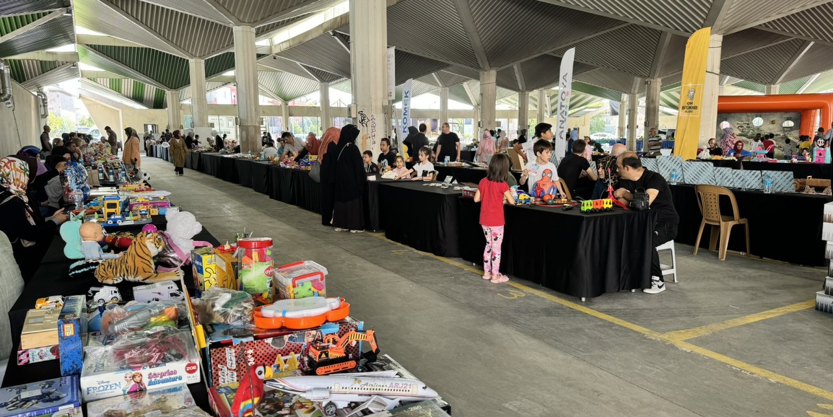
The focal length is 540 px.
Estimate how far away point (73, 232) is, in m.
3.219
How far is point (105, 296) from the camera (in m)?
2.506
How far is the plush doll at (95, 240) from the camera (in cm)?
318.9
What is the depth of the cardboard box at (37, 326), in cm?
197.3
